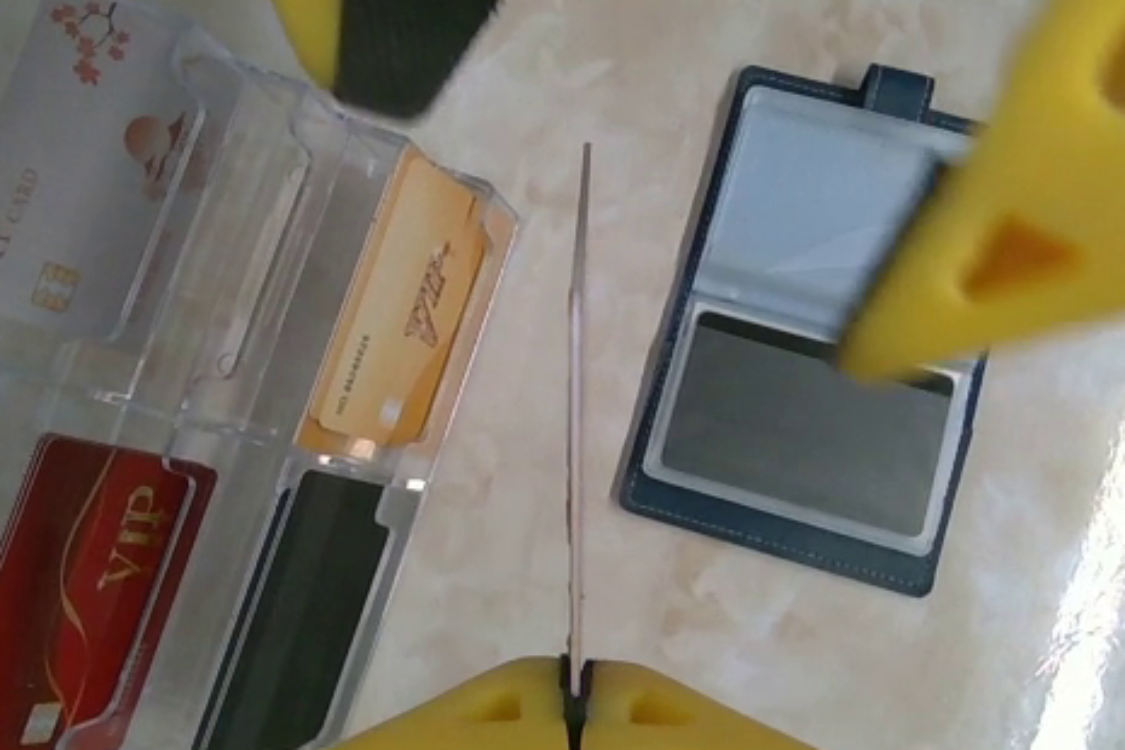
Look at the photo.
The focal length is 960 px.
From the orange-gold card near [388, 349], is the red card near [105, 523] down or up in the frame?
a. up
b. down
b
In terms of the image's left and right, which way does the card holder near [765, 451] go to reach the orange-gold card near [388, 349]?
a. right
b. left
b
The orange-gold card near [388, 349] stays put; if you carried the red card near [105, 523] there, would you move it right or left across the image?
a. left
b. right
b
